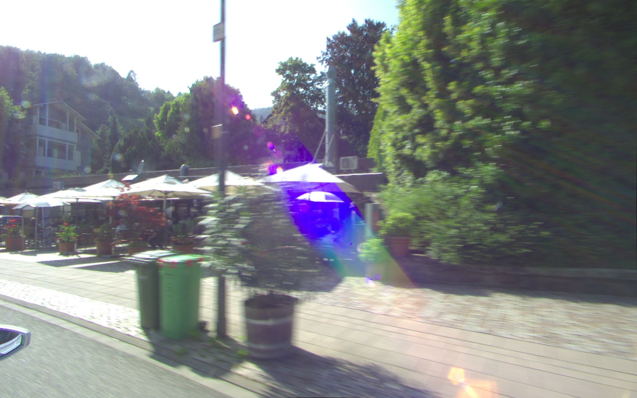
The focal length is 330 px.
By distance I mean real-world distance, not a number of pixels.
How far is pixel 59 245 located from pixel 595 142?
63.8ft

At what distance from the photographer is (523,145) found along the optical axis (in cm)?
651

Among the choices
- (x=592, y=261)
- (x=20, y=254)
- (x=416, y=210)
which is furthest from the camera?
(x=20, y=254)

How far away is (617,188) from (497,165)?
2.11m

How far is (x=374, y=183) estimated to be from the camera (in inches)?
559

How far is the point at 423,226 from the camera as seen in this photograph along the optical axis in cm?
770

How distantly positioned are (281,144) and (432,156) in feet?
134

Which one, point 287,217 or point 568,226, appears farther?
point 568,226

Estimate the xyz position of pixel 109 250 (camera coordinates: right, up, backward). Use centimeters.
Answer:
(-732, -152, -1141)

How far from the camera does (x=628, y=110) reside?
583 centimetres

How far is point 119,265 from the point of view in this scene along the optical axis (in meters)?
8.93

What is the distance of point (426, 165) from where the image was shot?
33.0 ft

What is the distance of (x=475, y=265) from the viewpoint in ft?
20.7

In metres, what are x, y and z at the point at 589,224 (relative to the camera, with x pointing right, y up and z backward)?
(5.49, -0.37, -6.61)

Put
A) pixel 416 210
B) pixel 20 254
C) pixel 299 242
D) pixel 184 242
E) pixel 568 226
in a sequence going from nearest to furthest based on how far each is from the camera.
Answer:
1. pixel 299 242
2. pixel 568 226
3. pixel 416 210
4. pixel 184 242
5. pixel 20 254

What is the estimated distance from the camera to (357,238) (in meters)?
12.1

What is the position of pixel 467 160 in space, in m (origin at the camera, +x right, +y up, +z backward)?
(3.58, 1.03, -7.87)

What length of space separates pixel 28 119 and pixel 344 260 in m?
38.9

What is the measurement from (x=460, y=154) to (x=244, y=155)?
34.5 m

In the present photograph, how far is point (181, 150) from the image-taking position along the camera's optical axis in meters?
37.4

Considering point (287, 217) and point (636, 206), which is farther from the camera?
point (636, 206)

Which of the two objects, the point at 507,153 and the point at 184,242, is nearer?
the point at 507,153

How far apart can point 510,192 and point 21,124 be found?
1806 inches
